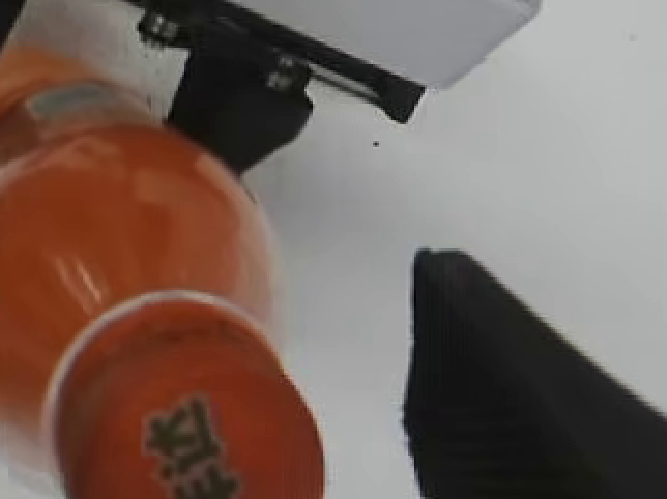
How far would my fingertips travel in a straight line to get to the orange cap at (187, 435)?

1.6 centimeters

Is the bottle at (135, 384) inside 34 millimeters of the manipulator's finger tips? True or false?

true

